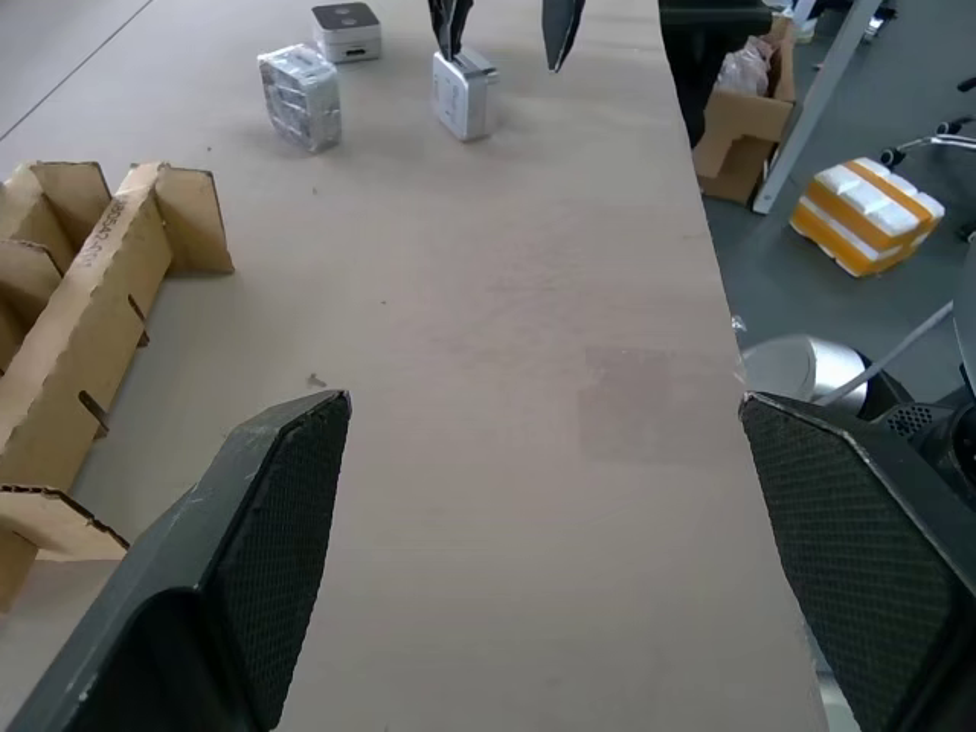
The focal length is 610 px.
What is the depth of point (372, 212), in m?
0.30
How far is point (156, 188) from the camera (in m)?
0.24
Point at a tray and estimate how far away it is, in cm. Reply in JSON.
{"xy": [92, 305], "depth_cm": 20.2}
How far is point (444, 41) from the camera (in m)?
0.31
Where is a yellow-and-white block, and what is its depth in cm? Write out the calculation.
Pixel: (868, 218)
Edge pixels: (830, 257), (896, 175)
Apparent size = sqrt((896 - 830)^2 + (257 - 175)^2) = 105 px
True size: about 25.2 cm
Distance from the camera = focal length * true size / apparent size = 610 * 25.2 / 105 = 146.4 cm
